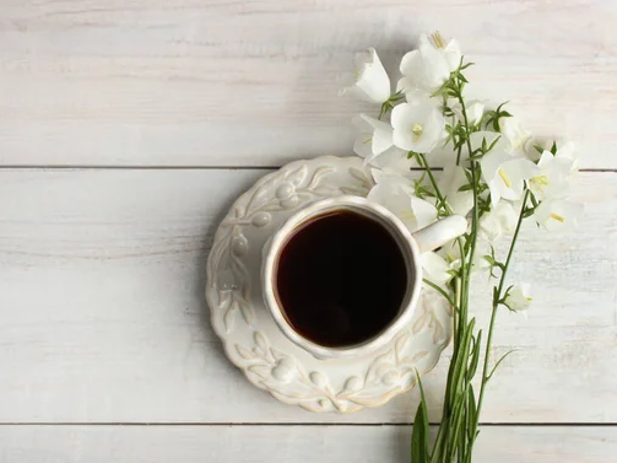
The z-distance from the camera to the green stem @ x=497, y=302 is 693 mm.
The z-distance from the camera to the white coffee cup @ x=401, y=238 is 658 mm.
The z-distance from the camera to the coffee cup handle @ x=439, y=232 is 649 mm.
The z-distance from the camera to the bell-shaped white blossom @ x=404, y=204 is 684 mm.
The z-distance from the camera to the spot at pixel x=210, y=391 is 731 mm.
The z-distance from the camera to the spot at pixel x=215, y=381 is 731 mm.
